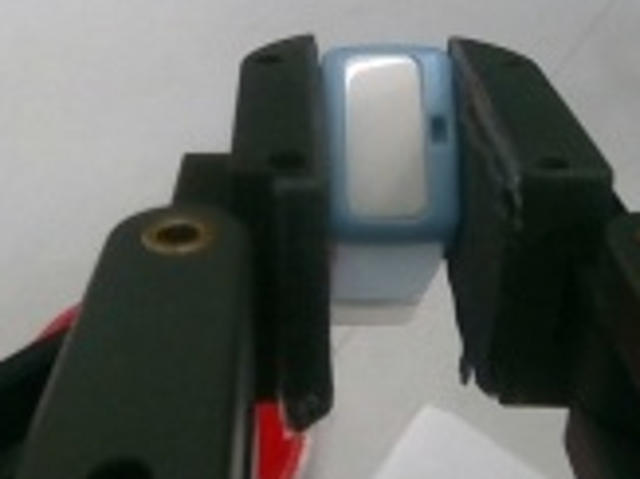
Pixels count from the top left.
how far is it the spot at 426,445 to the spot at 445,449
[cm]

0.6 cm

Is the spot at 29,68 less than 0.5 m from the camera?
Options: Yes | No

Yes

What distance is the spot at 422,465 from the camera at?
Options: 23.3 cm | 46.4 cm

23.3 cm

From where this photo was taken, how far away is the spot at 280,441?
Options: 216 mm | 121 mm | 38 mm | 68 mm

216 mm

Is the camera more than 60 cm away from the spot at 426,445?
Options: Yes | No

No

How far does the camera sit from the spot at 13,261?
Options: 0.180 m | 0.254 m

0.254 m

